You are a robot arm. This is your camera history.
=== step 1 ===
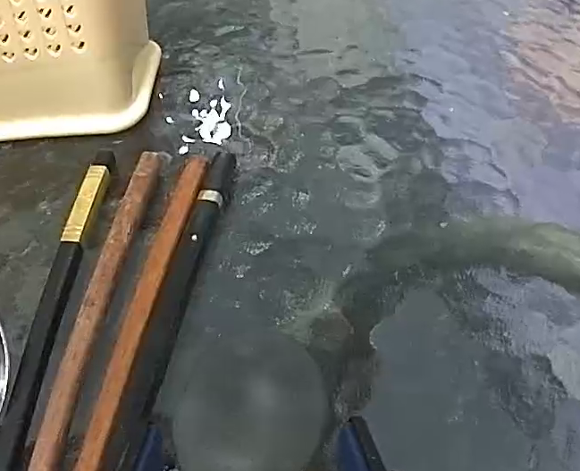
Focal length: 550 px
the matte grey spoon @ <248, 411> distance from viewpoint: 0.13 m
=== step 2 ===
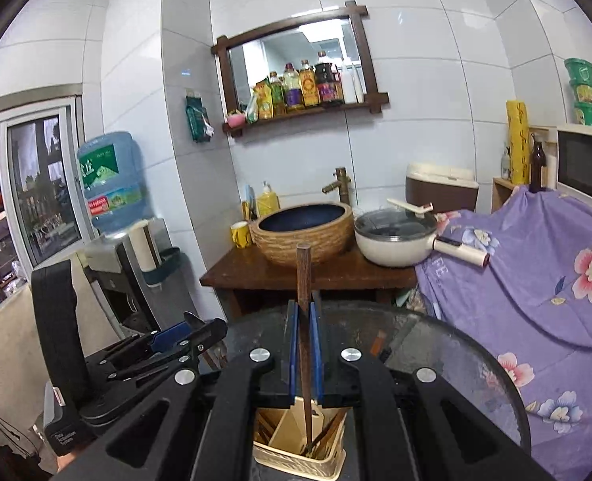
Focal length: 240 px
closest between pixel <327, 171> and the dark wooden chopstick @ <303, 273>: the dark wooden chopstick @ <303, 273>
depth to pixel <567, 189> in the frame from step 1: 0.19 m
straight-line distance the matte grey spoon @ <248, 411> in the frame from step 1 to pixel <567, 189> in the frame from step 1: 0.15 m
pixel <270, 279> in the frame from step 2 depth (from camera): 0.83 m
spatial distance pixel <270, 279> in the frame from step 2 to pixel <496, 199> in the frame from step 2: 1.10 m
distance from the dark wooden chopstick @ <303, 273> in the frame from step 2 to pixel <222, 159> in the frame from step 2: 1.14 m
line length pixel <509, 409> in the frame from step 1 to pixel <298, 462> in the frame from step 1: 0.06 m
